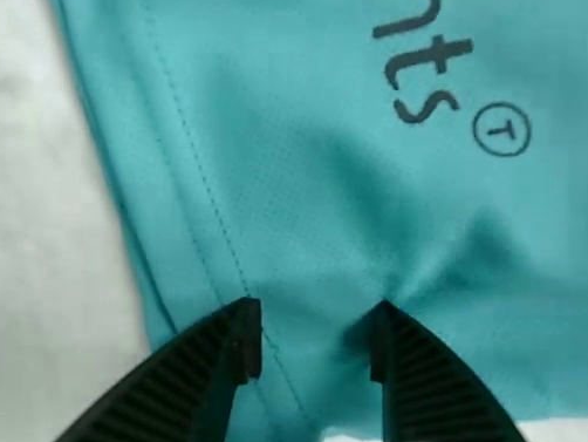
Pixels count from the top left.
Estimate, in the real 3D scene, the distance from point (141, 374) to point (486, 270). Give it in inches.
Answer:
3.6
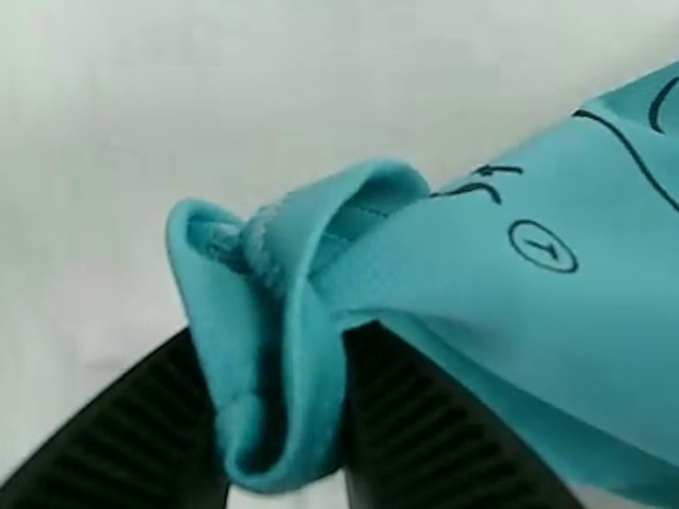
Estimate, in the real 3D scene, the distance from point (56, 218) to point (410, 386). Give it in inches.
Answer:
5.5
